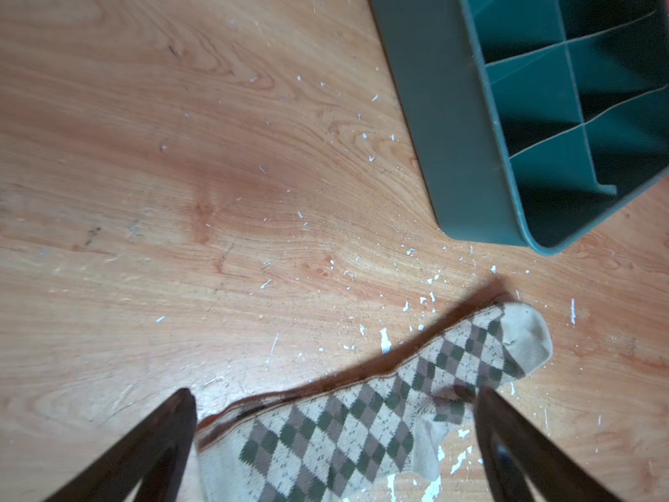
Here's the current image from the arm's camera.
the spot at (44, 175) depth from viewpoint - 0.15 m
viewer distance to the spot at (132, 297) - 0.17 m
depth at the spot at (588, 69) - 0.27 m
the spot at (527, 245) observed depth - 0.19 m
depth reading for the spot at (116, 19) - 0.16 m
distance camera to the spot at (147, 66) - 0.17 m
